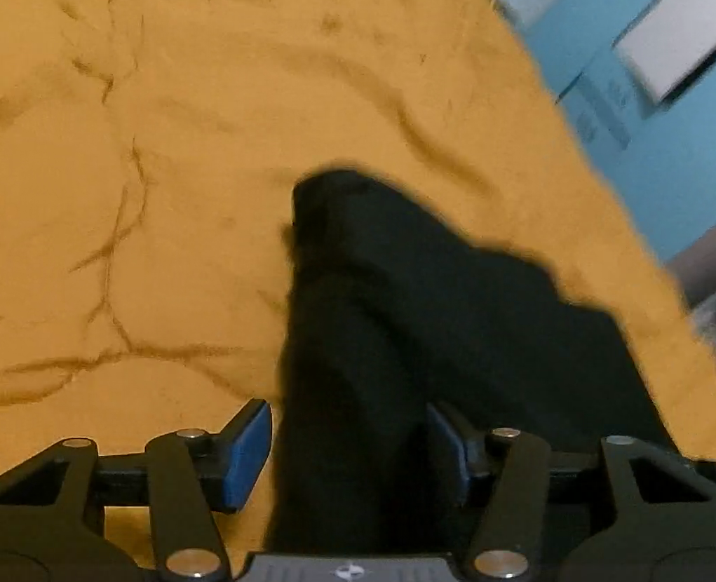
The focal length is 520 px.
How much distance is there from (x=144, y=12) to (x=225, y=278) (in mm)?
207

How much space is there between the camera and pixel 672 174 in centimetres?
136.0

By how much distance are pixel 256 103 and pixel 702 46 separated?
1667 mm

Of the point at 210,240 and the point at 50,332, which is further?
the point at 210,240

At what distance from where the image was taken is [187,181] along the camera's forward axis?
227 mm

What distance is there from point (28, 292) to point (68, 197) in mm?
48

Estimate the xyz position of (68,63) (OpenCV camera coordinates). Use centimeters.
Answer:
(-14.9, -11.7, 22.0)

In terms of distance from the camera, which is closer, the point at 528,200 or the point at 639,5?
the point at 528,200

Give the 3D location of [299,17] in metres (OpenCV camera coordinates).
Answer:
(-0.047, -0.223, 0.382)

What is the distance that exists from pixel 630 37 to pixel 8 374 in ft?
6.574

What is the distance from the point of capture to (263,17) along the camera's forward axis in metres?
0.351

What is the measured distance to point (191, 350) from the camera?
185 mm

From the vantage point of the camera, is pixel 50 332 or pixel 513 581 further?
pixel 50 332

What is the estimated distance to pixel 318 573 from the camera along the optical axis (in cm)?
6.1

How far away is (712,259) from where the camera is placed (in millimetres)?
1331

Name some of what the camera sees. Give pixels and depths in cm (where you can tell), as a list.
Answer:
- mustard-yellow bedspread (30, 98): 19.6 cm
- black pants (436, 309)

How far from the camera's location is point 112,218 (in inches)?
7.62

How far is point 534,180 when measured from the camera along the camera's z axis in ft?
1.501
